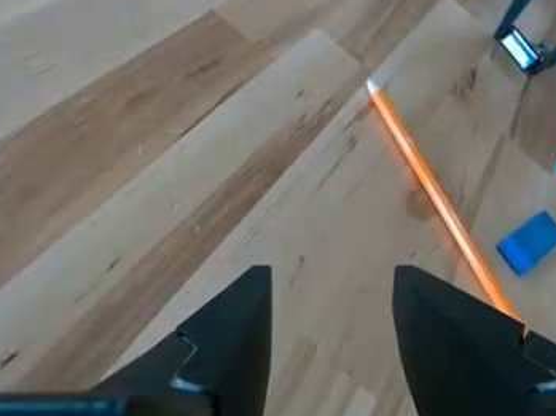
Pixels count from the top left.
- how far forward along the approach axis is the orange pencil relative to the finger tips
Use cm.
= 16.9
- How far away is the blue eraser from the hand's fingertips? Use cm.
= 21.5
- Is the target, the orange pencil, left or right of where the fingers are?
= right
